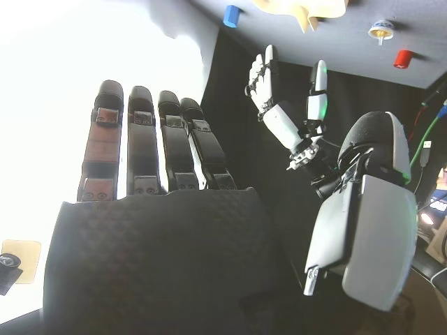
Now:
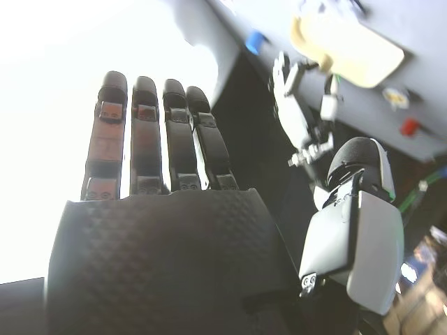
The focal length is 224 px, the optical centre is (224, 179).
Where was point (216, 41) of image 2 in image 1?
[193, 26]
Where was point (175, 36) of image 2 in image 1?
[154, 33]
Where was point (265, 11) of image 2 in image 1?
out of view
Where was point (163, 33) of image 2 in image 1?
[142, 33]
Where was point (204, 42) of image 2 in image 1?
[183, 32]
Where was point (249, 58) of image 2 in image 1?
[228, 34]
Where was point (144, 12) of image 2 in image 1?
[120, 19]
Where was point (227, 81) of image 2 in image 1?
[213, 62]
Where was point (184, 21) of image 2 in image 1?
[158, 15]
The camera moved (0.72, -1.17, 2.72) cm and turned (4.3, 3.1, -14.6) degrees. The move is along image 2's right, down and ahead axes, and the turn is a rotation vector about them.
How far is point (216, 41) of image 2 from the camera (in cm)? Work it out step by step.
In image 1: (193, 26)
Lens distortion: too large to triangulate
Depth by eye ≈ 54.3 cm
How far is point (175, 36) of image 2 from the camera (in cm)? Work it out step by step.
In image 1: (154, 33)
Lens distortion: too large to triangulate
Depth by eye ≈ 47.1 cm
